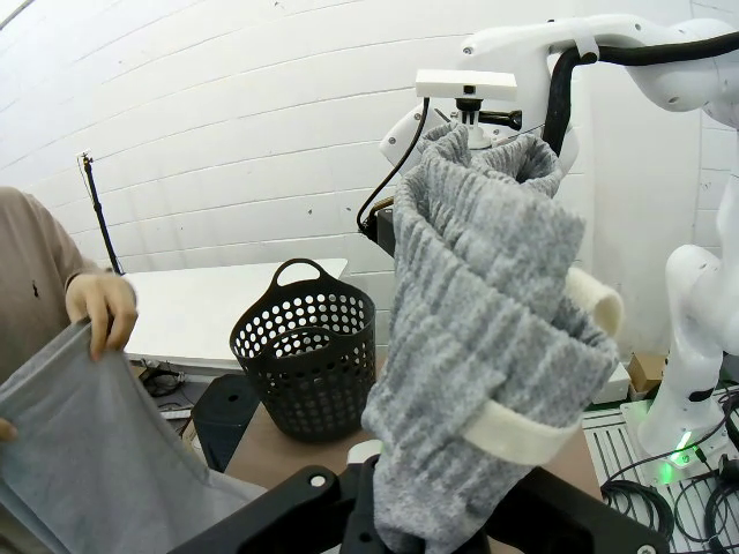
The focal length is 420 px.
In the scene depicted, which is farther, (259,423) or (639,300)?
(639,300)

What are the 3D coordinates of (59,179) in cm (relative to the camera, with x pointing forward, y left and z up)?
(192.1, 180.2, 60.1)

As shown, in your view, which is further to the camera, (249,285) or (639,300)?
(639,300)

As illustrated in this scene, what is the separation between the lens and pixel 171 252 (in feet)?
6.569

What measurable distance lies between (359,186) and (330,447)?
1281 millimetres

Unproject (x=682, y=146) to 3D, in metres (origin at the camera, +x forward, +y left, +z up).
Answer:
(1.351, -1.347, 0.581)

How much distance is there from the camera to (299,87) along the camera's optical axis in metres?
1.616

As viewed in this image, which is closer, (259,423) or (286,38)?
(259,423)

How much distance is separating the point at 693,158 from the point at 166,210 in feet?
8.171

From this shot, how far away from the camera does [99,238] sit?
2048 mm

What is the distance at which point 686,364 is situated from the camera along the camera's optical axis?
554 millimetres

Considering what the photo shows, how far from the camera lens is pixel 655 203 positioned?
1.478m

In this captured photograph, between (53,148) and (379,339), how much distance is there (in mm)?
2191

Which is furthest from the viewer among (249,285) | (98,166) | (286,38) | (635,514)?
(98,166)

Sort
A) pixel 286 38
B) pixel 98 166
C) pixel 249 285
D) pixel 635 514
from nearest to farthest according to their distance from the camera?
pixel 635 514
pixel 249 285
pixel 286 38
pixel 98 166

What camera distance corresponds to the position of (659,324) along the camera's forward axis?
5.574ft

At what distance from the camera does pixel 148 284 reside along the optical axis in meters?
1.486

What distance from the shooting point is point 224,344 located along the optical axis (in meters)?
1.017

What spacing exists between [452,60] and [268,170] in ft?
3.004

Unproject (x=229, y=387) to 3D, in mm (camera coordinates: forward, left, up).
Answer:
(1334, 468, -356)

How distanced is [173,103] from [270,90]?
0.495 meters

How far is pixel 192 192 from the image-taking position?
6.090 feet

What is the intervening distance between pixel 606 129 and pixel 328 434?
5.012 feet
